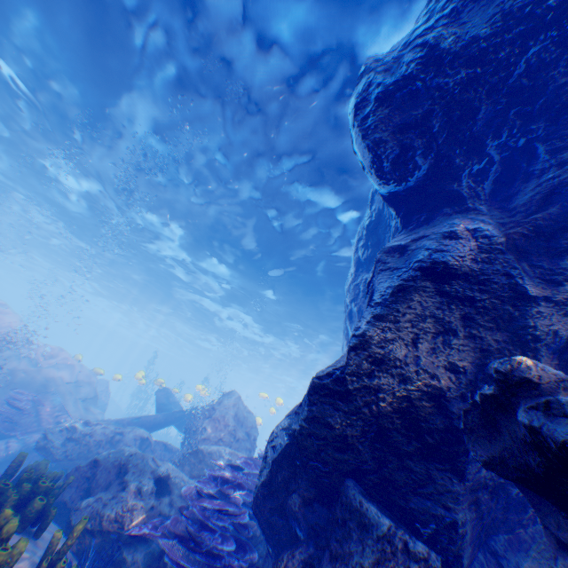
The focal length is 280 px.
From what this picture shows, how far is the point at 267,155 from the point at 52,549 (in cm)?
1114

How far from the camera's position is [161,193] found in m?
14.9

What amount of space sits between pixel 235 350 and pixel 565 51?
1608 inches

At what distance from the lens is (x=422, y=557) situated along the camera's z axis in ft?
9.52

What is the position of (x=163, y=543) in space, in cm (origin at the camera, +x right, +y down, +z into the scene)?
(-179, 387, 423)

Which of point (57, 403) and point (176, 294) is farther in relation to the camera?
point (176, 294)

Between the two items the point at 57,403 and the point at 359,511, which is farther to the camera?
the point at 57,403

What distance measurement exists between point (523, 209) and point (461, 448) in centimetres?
332

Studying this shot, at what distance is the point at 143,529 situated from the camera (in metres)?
4.39

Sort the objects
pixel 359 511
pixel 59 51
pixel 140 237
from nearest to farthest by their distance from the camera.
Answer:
pixel 359 511
pixel 59 51
pixel 140 237

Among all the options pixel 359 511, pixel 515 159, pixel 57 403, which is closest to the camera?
pixel 359 511

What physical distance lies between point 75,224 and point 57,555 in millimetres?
23825

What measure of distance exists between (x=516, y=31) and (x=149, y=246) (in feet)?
70.7

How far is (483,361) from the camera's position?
3455 mm

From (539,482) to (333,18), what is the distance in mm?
9095

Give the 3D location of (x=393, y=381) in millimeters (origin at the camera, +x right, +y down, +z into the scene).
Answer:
(1322, 1172, 3426)

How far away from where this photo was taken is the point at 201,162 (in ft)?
39.7

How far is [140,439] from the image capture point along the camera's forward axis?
11.3m

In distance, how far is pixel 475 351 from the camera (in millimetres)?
3475

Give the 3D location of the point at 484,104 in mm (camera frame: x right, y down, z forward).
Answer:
(2713, -2436, 3850)

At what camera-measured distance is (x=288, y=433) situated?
13.7 feet

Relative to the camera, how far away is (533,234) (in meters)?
3.58
